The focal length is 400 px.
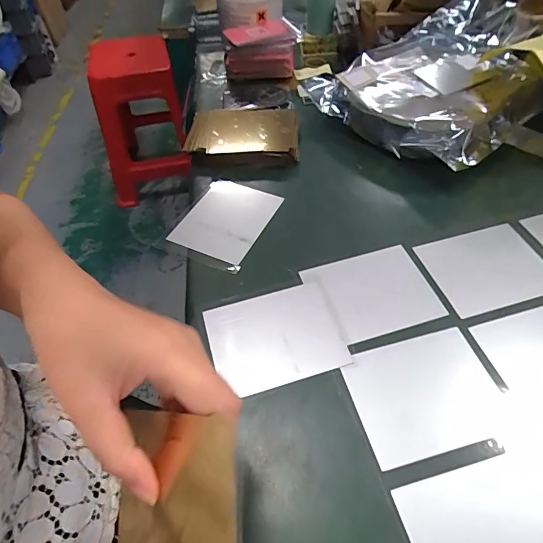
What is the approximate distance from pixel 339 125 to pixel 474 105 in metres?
0.146

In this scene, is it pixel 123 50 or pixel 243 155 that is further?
pixel 123 50

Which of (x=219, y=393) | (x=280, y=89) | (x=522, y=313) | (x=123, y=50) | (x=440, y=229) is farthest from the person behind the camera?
(x=123, y=50)

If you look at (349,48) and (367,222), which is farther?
(349,48)

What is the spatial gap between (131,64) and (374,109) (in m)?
1.153

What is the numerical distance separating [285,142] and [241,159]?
0.173 ft

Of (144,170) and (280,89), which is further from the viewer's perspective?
(144,170)

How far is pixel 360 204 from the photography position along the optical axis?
395mm

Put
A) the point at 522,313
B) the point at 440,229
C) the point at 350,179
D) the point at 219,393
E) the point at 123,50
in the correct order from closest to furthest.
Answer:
the point at 219,393
the point at 522,313
the point at 440,229
the point at 350,179
the point at 123,50

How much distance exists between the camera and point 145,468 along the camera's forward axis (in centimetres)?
19.4

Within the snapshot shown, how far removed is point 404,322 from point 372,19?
18.82 inches

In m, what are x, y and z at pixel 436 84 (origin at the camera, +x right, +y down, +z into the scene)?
(0.188, -0.214, 0.455)

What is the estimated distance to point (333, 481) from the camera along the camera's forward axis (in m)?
0.242

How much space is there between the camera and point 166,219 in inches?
57.29

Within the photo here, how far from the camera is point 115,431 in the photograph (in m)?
0.191

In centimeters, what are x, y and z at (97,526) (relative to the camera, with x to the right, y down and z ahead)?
(-13.5, 19.8, 30.9)

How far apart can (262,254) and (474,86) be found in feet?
1.069

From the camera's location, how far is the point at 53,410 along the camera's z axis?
1.161ft

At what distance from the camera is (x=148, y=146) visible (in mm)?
1944

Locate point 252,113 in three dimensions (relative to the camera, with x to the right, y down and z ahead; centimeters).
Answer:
(-2.4, -19.5, 48.9)

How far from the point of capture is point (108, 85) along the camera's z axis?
1.264 m

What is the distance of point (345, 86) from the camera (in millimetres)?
472

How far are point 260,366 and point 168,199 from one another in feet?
4.560
